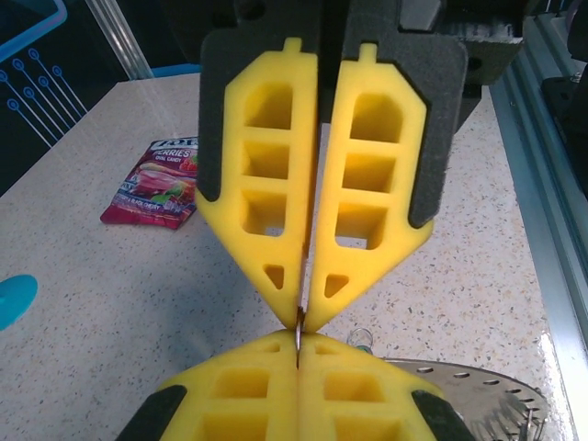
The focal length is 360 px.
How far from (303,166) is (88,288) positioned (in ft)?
1.26

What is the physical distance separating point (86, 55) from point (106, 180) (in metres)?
0.34

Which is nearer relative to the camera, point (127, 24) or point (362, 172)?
point (362, 172)

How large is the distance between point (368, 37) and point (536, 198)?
34.3 cm

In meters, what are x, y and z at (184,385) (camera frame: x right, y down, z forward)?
(-0.020, 0.030, 0.065)

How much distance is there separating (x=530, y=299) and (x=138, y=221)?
40.0 cm

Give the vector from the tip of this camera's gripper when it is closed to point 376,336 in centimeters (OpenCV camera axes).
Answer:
(6.3, 5.7, 18.6)

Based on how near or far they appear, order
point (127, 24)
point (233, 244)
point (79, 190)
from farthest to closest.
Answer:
1. point (127, 24)
2. point (79, 190)
3. point (233, 244)

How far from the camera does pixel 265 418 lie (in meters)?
0.06

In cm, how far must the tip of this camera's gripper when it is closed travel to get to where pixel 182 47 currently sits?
9.4

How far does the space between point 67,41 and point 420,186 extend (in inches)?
31.31

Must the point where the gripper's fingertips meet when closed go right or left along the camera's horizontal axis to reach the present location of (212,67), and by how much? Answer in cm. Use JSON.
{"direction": "left", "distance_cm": 1.9}

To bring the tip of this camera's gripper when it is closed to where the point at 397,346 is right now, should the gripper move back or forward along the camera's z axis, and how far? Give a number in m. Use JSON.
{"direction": "forward", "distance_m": 0.177}

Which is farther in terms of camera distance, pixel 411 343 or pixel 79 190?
pixel 79 190

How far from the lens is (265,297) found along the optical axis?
85mm

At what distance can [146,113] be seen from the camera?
633mm

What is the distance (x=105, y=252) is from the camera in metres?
0.41

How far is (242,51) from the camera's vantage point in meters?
0.08

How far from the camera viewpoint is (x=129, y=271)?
38.5cm

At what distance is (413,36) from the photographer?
0.242ft

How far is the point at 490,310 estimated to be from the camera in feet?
0.89

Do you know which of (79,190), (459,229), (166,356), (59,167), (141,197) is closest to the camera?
(166,356)

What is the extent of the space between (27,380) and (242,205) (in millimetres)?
361

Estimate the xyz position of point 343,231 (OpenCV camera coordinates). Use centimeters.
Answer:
(1.3, 0.3, 9.4)

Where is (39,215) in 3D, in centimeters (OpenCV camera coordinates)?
(-35.4, -0.6, 49.3)

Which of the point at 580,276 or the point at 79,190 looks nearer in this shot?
the point at 580,276

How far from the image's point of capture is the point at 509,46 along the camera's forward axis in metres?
0.10
